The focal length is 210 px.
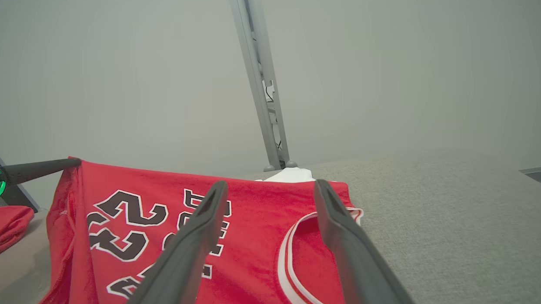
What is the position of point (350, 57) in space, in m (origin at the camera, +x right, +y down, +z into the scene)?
(0.212, -0.249, 0.588)

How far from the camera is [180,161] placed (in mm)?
722

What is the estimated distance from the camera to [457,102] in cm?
61.1

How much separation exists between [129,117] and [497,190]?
84.5 cm

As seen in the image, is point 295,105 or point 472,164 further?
point 295,105

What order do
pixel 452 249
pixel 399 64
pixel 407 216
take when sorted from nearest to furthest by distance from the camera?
pixel 452 249 < pixel 407 216 < pixel 399 64

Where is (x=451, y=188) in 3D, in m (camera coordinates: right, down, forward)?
(0.231, 0.047, 0.269)

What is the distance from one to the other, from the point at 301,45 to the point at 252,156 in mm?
352

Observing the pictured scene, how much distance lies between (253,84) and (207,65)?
5.35 inches

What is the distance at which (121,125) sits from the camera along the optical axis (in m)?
0.677

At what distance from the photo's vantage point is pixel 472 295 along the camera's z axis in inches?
5.89

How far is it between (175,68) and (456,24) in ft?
2.422

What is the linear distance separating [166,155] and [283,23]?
0.533m

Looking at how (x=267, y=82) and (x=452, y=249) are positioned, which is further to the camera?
(x=267, y=82)

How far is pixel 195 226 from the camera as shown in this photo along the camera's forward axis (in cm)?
7.4

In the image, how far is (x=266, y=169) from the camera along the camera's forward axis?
2.382ft

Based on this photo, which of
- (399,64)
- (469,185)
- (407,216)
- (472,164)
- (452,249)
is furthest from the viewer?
(399,64)

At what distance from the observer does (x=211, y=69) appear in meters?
0.613

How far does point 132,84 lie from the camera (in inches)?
24.80

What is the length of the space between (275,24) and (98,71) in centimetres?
51.8

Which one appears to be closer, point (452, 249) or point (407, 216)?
point (452, 249)

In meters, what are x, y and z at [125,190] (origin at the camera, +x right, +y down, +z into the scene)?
(-0.190, 0.050, 0.273)

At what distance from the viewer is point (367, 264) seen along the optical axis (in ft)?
0.193
